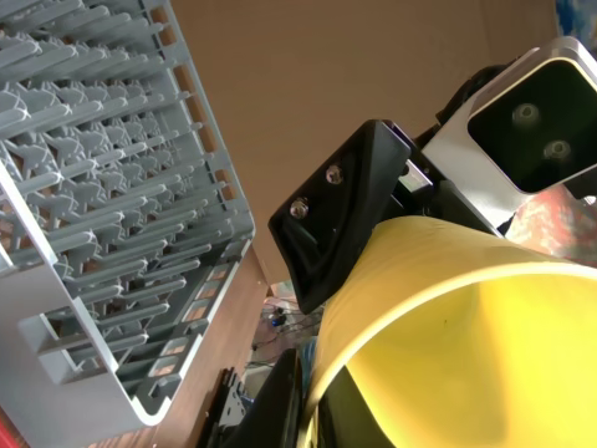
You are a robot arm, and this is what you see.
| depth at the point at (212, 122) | 690 mm |
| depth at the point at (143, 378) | 400 mm |
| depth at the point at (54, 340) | 305 mm |
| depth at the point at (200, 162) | 672 mm |
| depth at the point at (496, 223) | 177 mm |
